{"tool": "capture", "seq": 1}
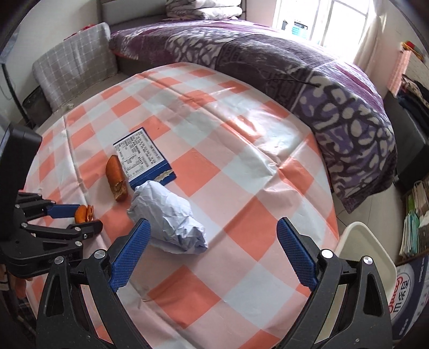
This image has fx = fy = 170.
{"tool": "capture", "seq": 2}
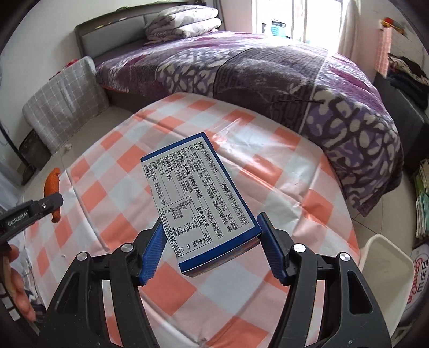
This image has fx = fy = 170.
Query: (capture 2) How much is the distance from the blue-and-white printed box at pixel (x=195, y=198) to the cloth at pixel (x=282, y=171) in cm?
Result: 19.3 cm.
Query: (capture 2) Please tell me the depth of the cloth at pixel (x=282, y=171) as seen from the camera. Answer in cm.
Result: 25.5 cm.
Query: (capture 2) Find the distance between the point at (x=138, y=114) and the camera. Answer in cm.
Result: 40.1 cm.
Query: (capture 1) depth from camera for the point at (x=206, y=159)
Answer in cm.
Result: 22.5 cm.
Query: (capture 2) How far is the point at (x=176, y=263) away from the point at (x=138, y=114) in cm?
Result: 39.0 cm.
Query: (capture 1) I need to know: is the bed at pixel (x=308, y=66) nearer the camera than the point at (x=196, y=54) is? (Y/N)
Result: Y.
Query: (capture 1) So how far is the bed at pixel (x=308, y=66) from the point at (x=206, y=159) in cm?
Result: 34.0 cm.
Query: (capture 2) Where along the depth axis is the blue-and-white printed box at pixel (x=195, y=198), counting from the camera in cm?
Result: 10.7 cm.
